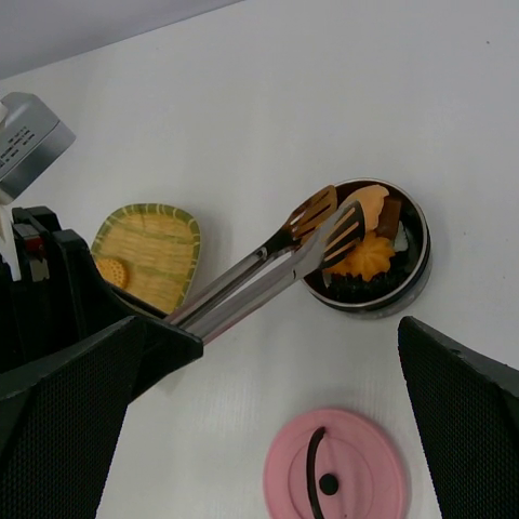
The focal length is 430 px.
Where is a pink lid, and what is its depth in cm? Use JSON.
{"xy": [356, 453], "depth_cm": 35.5}
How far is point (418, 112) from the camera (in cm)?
44.7
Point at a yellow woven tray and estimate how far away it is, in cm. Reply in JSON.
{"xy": [154, 238], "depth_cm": 52.7}
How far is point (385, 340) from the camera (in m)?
0.389
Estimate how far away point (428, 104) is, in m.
0.446
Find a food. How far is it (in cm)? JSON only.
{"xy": [112, 270], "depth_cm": 52.6}
